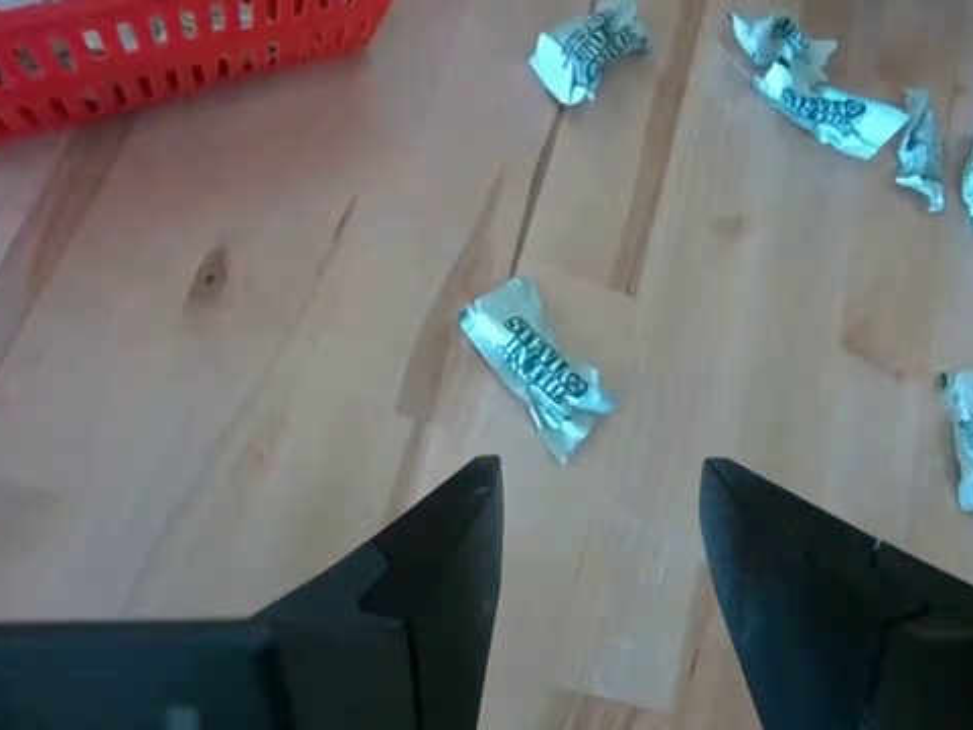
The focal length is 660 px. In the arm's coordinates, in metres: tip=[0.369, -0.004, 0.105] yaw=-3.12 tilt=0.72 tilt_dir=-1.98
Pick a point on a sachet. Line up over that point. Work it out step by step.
Sachet: pixel (536, 370)
Where the gripper would land: (471, 523)
Offset right in the picture ≈ 0.015 m
Offset up in the picture ≈ 0.046 m
Picture right, in the arm's axes = (cos(yaw), sin(yaw)) = (cos(-3.12), sin(-3.12)) = (-1.000, -0.022)
Picture up, in the arm's axes = (-sin(yaw), cos(yaw)) = (0.022, -1.000)
Move = offset right * picture right + offset up * picture up = 0.015 * (-1.000, -0.022) + 0.046 * (0.022, -1.000) = (-0.014, -0.046) m
New position = tip + move = (0.369, -0.004) + (-0.014, -0.046) = (0.355, -0.050) m
Distance to move = sqrt((-0.014)^2 + (-0.046)^2) = 0.048 m
Lined up to begin with (within 0.02 m)? 0.048 >= 0.02, so no
